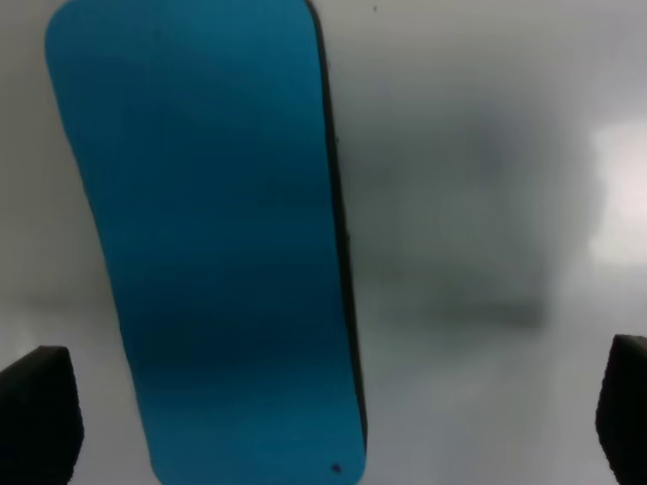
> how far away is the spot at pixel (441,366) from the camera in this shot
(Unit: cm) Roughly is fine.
15 centimeters
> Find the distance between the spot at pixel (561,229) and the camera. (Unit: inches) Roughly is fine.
6 inches
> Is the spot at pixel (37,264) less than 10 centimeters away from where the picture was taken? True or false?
false
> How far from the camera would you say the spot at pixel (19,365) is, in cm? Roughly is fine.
11 centimeters
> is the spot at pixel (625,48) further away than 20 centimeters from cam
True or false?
false
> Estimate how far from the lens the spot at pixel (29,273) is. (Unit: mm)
159 millimeters
